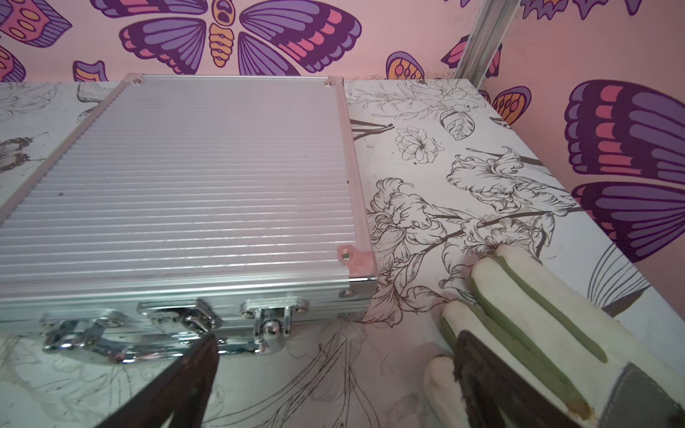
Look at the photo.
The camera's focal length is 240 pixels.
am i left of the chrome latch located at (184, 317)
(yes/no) no
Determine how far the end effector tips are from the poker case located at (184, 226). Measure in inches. approximately 4.1in
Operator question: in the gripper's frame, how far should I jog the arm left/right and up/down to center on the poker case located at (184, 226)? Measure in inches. 3.4in left; 0.8in up
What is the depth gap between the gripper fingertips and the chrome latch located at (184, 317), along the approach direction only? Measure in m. approximately 0.022m
